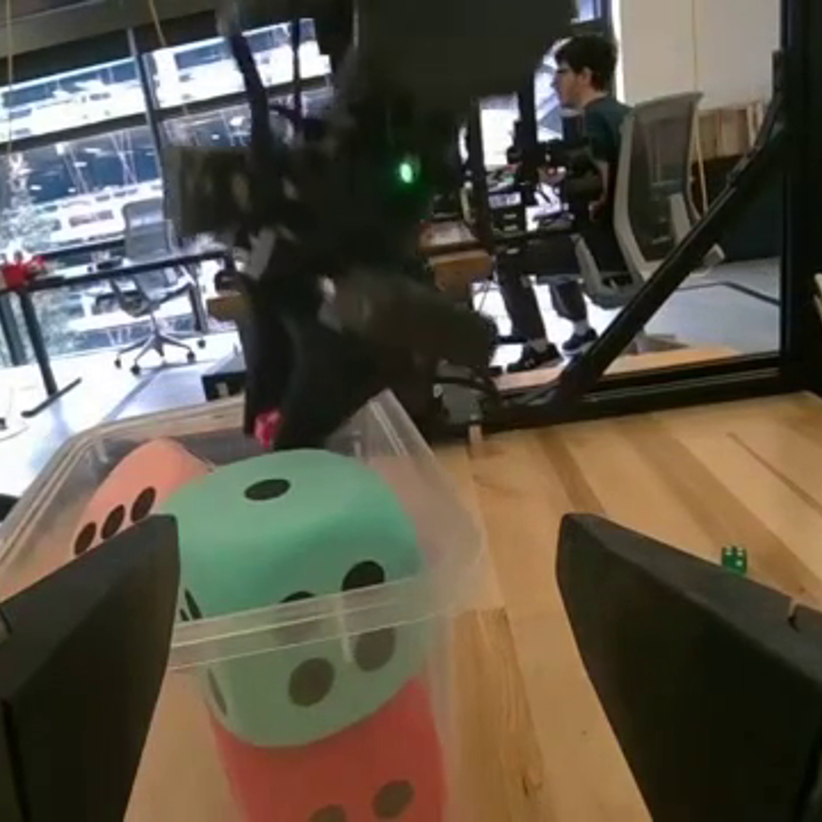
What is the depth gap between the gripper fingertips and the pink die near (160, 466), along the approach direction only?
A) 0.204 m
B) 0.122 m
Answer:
A) 0.204 m
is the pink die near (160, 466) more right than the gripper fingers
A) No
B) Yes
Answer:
A) No
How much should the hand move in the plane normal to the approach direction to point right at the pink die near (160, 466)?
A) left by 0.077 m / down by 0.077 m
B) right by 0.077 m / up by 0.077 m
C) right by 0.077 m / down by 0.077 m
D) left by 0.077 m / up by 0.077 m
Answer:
A) left by 0.077 m / down by 0.077 m
